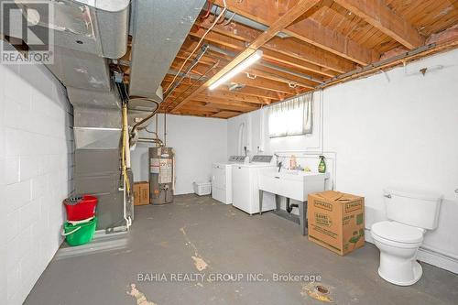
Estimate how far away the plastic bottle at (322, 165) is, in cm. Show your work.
Endpoints: (322, 155), (322, 173)
True size ≈ 28.6 cm
Apparent size = 173 - 155 = 18 px
Focal length ≈ 200 px
Distance = focal length · true size / apparent size = 200 · 28.6 / 18 = 317.8 cm
